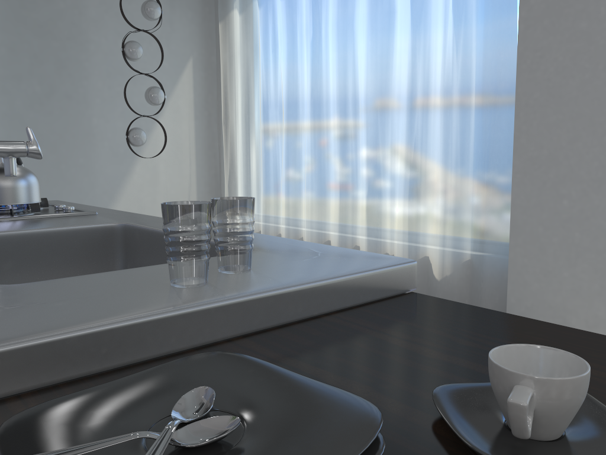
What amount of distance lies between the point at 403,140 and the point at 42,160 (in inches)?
119

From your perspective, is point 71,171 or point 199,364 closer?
point 199,364

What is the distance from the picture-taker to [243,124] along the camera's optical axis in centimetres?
498

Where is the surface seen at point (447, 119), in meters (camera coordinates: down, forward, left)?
(-0.68, 3.28, -0.91)

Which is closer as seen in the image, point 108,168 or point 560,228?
point 560,228

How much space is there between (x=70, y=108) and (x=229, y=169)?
152cm

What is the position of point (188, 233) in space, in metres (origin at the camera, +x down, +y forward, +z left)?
(0.01, 0.73, 0.16)

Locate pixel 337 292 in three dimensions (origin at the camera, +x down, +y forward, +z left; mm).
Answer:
(101, 817, -53)

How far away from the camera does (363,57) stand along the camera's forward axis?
12.3 ft

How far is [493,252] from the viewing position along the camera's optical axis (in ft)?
10.3

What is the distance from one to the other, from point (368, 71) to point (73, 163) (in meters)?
2.68

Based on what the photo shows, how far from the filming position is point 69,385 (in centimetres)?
55

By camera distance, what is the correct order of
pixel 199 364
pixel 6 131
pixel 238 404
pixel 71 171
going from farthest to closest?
1. pixel 71 171
2. pixel 6 131
3. pixel 199 364
4. pixel 238 404

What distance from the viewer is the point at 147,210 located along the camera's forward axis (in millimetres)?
5087

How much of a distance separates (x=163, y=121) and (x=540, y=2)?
3.52 metres

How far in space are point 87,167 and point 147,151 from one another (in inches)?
23.1

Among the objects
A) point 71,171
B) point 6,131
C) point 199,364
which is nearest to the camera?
point 199,364

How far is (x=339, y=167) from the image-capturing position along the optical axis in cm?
404

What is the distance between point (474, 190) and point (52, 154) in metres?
3.46

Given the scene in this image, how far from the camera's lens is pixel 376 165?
377cm

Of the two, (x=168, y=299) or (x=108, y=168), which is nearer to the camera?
(x=168, y=299)

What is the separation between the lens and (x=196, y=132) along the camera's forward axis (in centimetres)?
536

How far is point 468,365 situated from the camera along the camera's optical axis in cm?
60
